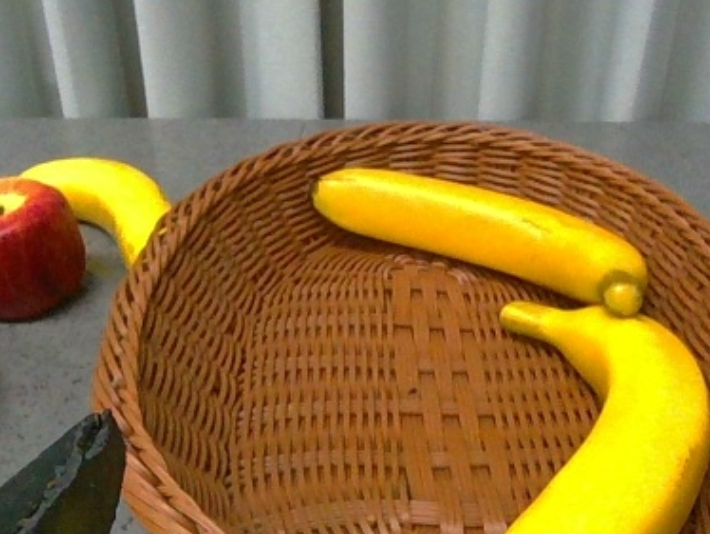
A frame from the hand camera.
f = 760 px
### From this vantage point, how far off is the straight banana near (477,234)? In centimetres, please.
Approximately 38.7 centimetres.

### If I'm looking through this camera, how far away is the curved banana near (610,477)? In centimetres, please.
Estimated at 23.7 centimetres.

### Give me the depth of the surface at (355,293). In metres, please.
Looks like 0.390 metres.

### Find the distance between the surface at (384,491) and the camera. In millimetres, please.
I'd estimate 280 millimetres.

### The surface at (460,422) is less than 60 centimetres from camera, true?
yes

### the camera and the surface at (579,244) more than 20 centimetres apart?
yes

